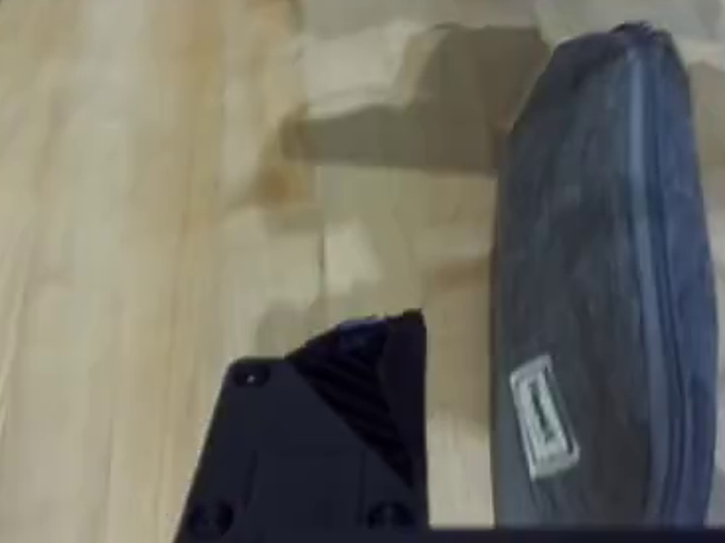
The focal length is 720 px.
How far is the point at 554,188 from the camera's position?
0.269 m

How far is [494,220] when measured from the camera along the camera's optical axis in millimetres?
345

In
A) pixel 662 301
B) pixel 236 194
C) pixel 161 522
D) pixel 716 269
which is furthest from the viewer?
pixel 236 194

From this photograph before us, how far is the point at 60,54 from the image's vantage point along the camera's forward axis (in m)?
0.429

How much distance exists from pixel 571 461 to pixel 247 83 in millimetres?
278

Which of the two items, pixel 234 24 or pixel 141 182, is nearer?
pixel 141 182

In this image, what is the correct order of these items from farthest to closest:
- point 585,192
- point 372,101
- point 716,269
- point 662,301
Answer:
point 372,101
point 716,269
point 585,192
point 662,301

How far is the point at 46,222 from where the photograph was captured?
14.47 inches

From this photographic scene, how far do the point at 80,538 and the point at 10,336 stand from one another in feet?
0.329

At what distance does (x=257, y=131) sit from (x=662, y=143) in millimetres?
216

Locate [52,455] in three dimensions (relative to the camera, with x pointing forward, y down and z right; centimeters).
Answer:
(30.6, 7.5, -12.6)

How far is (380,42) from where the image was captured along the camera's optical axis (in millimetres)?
414

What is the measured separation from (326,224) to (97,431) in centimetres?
13.5

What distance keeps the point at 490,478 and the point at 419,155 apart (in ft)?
0.556

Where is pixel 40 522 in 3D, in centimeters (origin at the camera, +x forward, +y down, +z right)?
(29.2, 9.8, -12.4)

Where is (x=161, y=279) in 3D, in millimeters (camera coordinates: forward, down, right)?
(345, 4, -93)

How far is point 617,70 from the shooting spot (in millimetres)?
273

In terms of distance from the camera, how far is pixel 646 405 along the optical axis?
0.197m

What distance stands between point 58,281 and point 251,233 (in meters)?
0.091

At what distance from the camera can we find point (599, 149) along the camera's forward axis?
0.831 ft

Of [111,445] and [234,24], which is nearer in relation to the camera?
[111,445]

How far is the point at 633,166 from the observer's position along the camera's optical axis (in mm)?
237

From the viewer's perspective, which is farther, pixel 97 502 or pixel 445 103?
pixel 445 103
